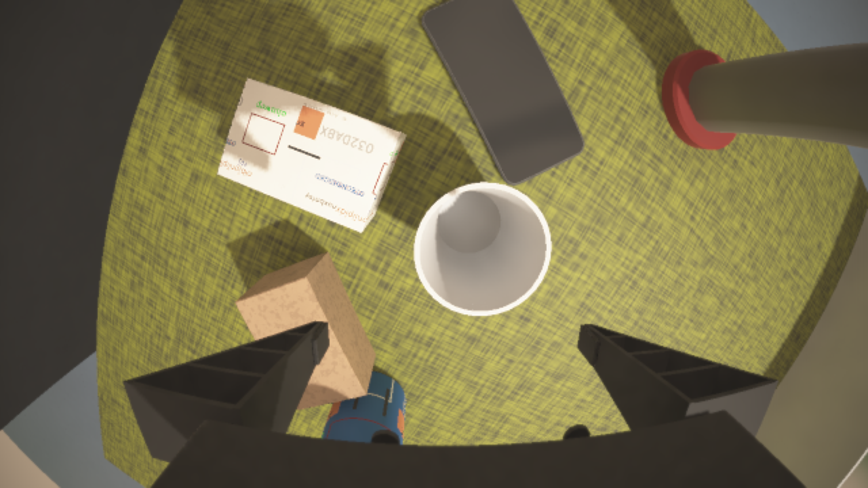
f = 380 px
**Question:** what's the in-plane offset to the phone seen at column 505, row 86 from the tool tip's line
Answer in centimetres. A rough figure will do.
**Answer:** right by 5, then up by 12

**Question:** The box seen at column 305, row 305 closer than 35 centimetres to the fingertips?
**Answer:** Yes

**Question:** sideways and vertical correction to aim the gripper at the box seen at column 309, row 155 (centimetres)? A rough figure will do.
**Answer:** left by 8, then up by 7

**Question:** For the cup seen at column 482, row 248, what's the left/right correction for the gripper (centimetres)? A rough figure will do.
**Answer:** right by 3

